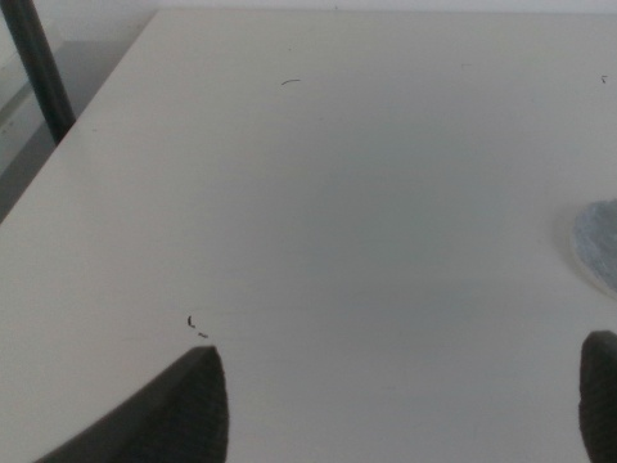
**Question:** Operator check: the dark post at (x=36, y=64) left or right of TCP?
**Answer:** Left.

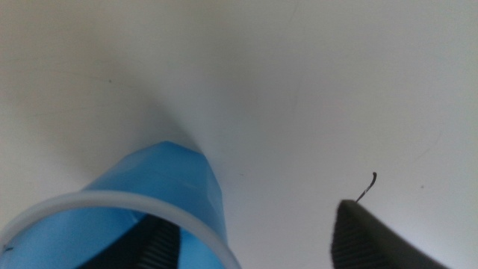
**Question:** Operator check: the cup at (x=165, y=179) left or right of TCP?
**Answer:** Left.

